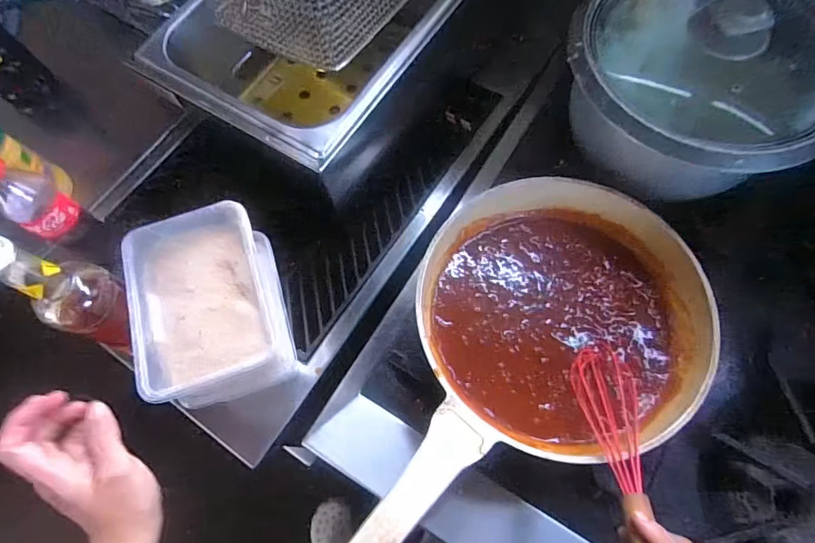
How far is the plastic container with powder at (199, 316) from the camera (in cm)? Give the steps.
Opposite edges: (181, 213), (223, 402)
Physical size ≈ 18.9 cm
Size in the image = √((223 - 181)² + (402 - 213)²) = 194 px
Focal length ≈ 450 px
Distance from the camera = focal length · physical size / size in the image = 450 · 18.9 / 194 = 43.8 cm
